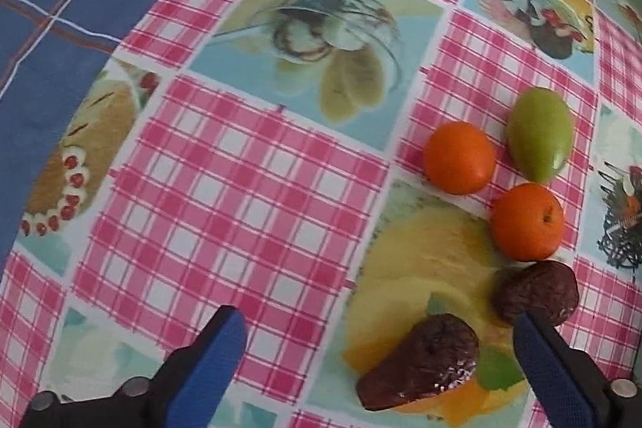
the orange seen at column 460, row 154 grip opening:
3.5 cm
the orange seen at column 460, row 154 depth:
16.3 cm
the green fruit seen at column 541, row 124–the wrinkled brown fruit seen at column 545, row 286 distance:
8.2 cm
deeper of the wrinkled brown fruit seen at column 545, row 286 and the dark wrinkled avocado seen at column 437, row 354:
the wrinkled brown fruit
